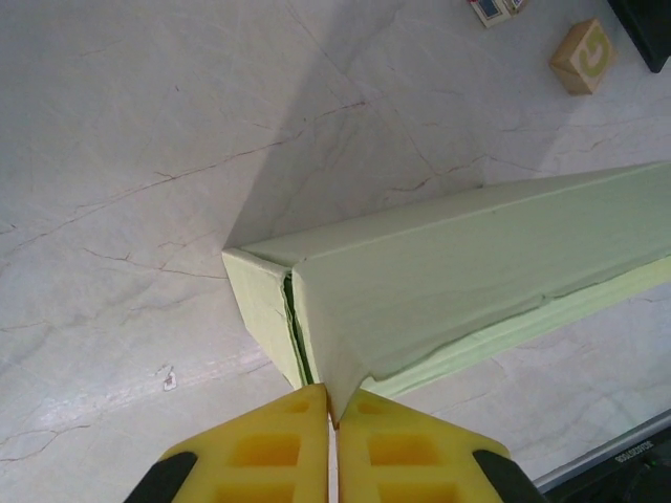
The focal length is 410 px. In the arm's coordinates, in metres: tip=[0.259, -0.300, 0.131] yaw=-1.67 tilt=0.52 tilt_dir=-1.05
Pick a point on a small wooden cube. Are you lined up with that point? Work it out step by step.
Small wooden cube: pixel (581, 62)
Going straight down, the gripper lands at: (241, 306)
Error right in the picture ≈ 0.199 m
Error up in the picture ≈ 0.119 m
Picture right, in the arm's axes = (cos(yaw), sin(yaw)) = (cos(-1.67), sin(-1.67)) = (-0.099, -0.995)
Picture up, in the arm's axes = (-sin(yaw), cos(yaw)) = (0.995, -0.099)
Move = error right × picture right + error up × picture up = 0.199 × (-0.099, -0.995) + 0.119 × (0.995, -0.099) = (0.099, -0.210) m
New position = tip + move = (0.259, -0.300) + (0.099, -0.210) = (0.358, -0.510) m
Length of the move = √(0.099² + (-0.210)²) = 0.232 m
Lined up (within 0.02 m)? 0.232 ≥ 0.02, so no
